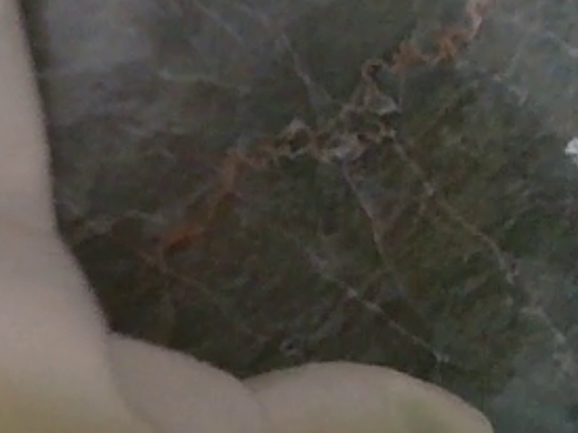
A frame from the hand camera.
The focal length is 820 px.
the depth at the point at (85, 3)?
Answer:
It's 96mm away.
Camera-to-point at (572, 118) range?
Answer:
About 99mm from the camera.
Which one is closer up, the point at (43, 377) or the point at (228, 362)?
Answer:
The point at (43, 377) is closest.
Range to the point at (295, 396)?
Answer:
Maybe 107mm.
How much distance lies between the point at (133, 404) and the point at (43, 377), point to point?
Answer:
Looks like 11mm.
